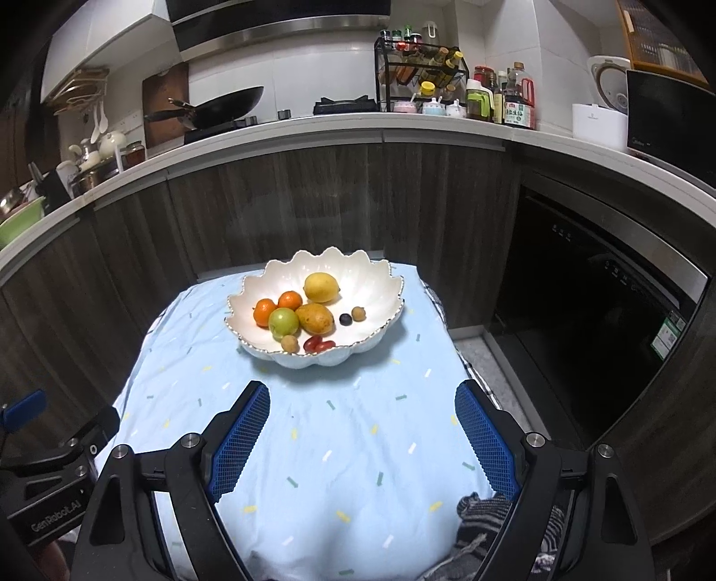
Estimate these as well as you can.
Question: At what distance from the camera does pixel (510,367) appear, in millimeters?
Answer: Approximately 853 millimeters

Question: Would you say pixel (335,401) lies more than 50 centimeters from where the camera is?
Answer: No

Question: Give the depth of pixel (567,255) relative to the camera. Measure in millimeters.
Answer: Approximately 524 millimeters

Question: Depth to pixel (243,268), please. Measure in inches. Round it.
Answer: Approximately 30 inches

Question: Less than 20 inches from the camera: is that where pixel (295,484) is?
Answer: Yes

